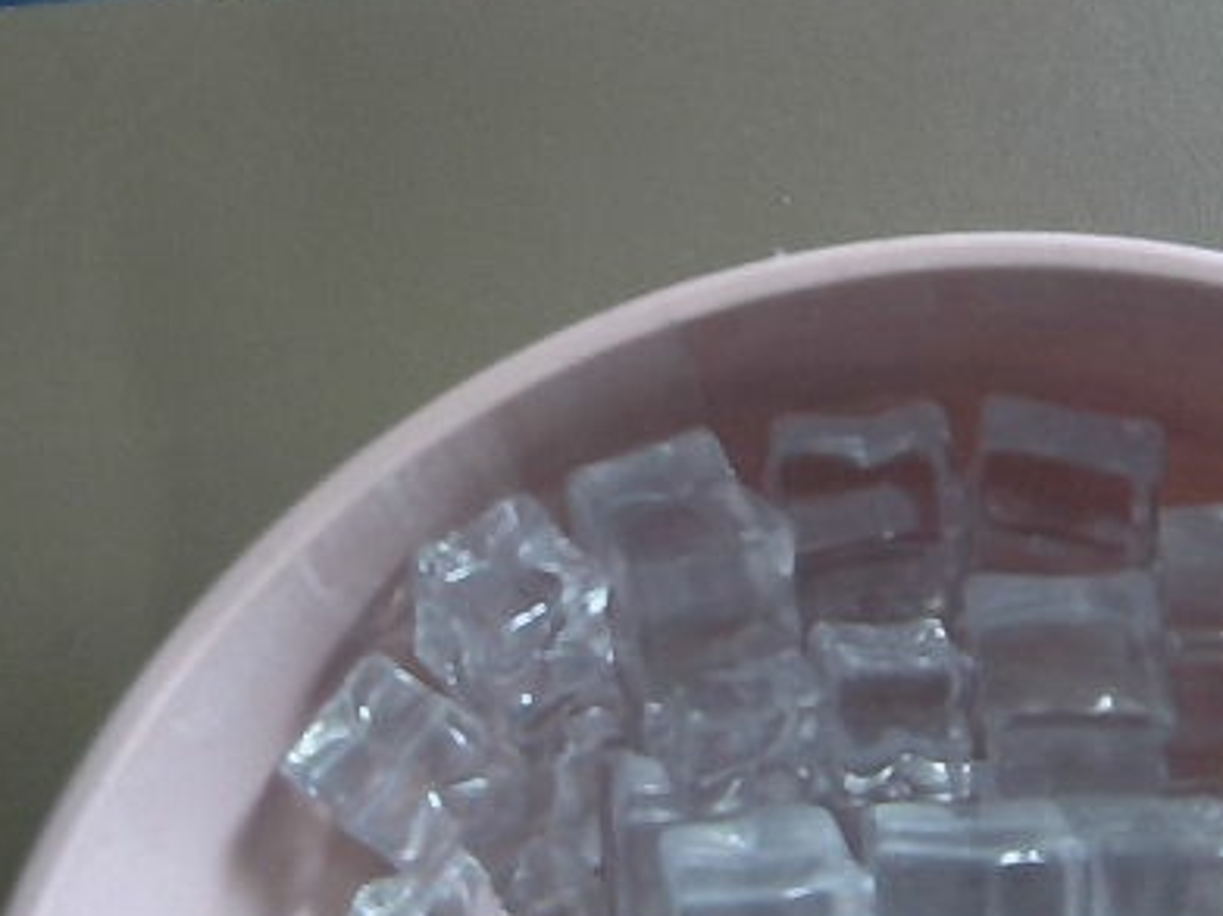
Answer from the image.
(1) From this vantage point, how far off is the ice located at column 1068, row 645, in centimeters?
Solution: 17.9 centimeters.
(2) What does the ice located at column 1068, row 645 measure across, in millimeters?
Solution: 22 millimeters.
